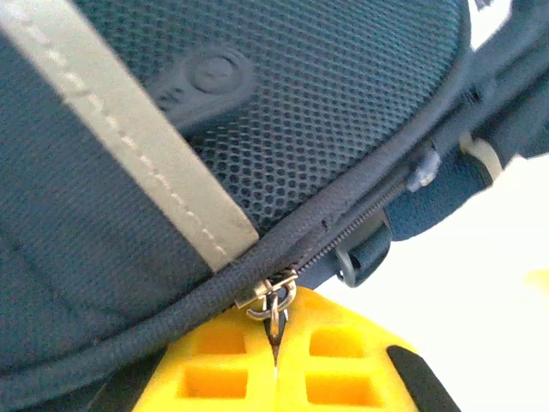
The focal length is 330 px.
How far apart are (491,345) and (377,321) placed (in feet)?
0.430

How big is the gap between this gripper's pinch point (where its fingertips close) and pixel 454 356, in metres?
0.251

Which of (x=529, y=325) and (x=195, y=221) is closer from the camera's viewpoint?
(x=195, y=221)

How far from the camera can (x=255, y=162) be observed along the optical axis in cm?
7.9

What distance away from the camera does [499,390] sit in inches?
11.82

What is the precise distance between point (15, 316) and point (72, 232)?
0.020 meters

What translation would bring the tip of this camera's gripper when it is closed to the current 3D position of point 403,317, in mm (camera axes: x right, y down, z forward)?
(96, 53, 152)

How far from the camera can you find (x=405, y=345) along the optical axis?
0.211 feet

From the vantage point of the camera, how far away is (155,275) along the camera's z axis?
73 millimetres

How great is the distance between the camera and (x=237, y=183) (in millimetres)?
78

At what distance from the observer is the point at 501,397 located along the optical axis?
30.2 cm

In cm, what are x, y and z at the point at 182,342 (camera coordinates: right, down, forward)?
(-1.8, 2.7, 6.5)

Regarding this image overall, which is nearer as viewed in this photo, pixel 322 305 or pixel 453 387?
pixel 322 305

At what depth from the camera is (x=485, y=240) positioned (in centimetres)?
26.9

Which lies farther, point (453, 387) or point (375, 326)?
point (453, 387)

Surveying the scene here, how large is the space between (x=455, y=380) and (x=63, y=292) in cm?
31.3

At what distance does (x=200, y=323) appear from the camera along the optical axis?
0.068 m

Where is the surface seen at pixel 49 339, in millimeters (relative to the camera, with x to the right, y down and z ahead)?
(-47, 28, 69)

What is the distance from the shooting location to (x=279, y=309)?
0.076 metres

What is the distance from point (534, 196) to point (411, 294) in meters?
0.148

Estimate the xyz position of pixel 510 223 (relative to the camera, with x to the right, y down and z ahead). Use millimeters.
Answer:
(200, 15, 277)

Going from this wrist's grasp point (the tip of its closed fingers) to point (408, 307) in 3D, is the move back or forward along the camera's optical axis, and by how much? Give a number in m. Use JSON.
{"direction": "forward", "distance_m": 0.152}

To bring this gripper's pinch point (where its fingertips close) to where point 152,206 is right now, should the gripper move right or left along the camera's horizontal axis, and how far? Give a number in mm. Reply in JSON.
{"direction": "left", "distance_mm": 27}

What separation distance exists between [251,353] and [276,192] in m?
0.036

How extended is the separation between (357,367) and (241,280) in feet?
0.091
